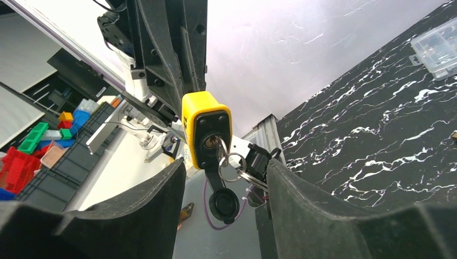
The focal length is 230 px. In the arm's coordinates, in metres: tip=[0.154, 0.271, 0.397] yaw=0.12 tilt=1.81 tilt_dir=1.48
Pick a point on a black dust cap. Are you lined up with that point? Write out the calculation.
Black dust cap: pixel (223, 204)
Where the gripper would land if lowered vertically: below the image
Error right in the image ~ -0.021 m
Error up in the image ~ -0.004 m
Image right, in the arm's axes = (cos(yaw), sin(yaw)) = (cos(0.12), sin(0.12)) = (0.993, 0.120)
Image up, in the arm's axes = (-sin(yaw), cos(yaw)) = (-0.120, 0.993)
Move = error right * image right + error up * image up = -0.021 * (0.993, 0.120) + (-0.004) * (-0.120, 0.993) = (-0.020, -0.006) m
Target = tip + move = (0.154, 0.271) + (-0.020, -0.006) = (0.134, 0.265) m
Distance to move = sqrt((-0.020)**2 + (-0.006)**2) = 0.021 m
Lined up (within 0.02 m)? 0.021 >= 0.02, so no
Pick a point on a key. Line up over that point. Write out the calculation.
Key: pixel (220, 146)
Where the gripper would land if lowered vertically: below the image
Error right in the image ~ 0.002 m
Error up in the image ~ 0.014 m
Image right, in the arm's axes = (cos(yaw), sin(yaw)) = (cos(0.12), sin(0.12)) = (0.993, 0.120)
Image up, in the arm's axes = (-sin(yaw), cos(yaw)) = (-0.120, 0.993)
Move = error right * image right + error up * image up = 0.002 * (0.993, 0.120) + 0.014 * (-0.120, 0.993) = (0.000, 0.014) m
Target = tip + move = (0.154, 0.271) + (0.000, 0.014) = (0.154, 0.285) m
Distance to move = sqrt(0.000**2 + 0.014**2) = 0.014 m
Lined up before the move (within 0.02 m)? 0.014 < 0.02, so yes
